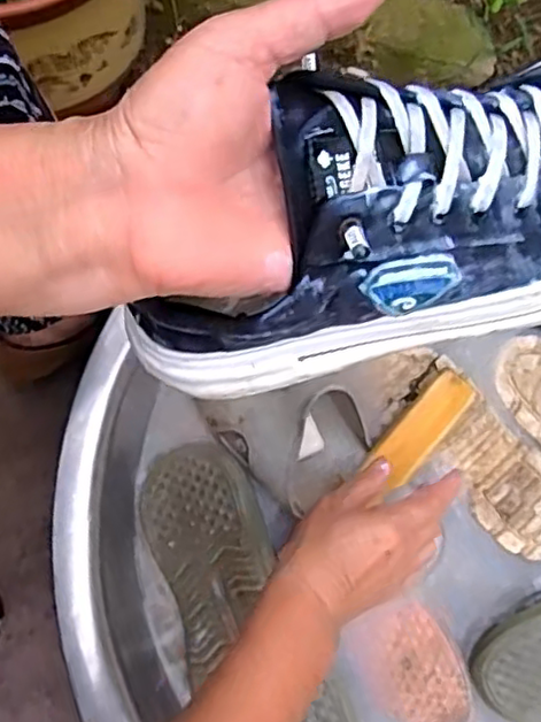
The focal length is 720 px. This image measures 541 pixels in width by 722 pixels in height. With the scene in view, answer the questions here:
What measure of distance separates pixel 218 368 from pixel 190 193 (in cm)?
11.1

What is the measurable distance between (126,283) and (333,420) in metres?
0.39

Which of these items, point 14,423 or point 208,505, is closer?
point 208,505

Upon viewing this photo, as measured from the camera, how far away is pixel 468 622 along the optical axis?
2.010 ft

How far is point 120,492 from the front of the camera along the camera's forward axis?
2.029 feet

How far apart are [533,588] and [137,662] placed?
0.33m

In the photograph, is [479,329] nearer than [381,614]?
Yes

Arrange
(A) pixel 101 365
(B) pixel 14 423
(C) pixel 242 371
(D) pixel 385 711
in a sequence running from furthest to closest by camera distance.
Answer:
(B) pixel 14 423, (D) pixel 385 711, (A) pixel 101 365, (C) pixel 242 371

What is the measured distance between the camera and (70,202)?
23.0 centimetres

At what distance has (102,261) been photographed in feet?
0.77

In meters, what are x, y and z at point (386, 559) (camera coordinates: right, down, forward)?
(0.074, 0.124, 0.466)

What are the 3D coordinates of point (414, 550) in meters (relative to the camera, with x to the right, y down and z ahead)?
(0.096, 0.124, 0.489)

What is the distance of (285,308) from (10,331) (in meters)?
0.39

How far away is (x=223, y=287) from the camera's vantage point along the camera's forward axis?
0.25m

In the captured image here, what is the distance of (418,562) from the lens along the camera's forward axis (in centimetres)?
50.0

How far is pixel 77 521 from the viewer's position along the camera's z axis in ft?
1.77

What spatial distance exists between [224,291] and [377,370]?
402 mm

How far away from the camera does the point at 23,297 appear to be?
24.4 centimetres

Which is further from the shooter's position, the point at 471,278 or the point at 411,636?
the point at 411,636

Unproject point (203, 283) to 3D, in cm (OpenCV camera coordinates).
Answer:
(-2.2, -2.6, 24.4)

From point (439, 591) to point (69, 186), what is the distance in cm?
49.4

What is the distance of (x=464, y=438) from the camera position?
2.056 feet

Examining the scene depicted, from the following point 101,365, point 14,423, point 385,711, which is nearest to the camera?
point 101,365
